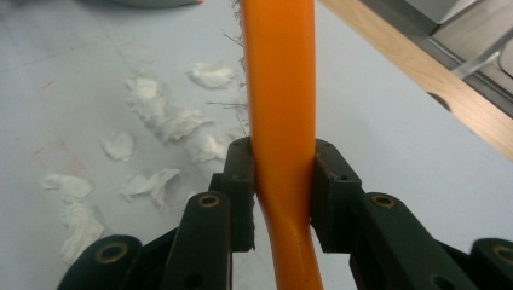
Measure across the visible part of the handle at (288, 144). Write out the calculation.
Real size ≈ 2.2 cm
Opposite edges: (252, 146), (315, 143)
Size in the image = √((315 - 252)² + (146 - 143)²) = 63 px
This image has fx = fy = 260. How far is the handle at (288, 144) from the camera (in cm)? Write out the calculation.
Depth = focal length × real size / size in the image = 260 × 2.2 / 63 = 9.1 cm
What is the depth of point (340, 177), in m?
0.077
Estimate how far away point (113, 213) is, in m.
0.225
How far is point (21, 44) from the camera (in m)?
0.301
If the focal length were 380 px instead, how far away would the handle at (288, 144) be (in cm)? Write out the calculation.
Depth = focal length × real size / size in the image = 380 × 2.2 / 63 = 13.3 cm
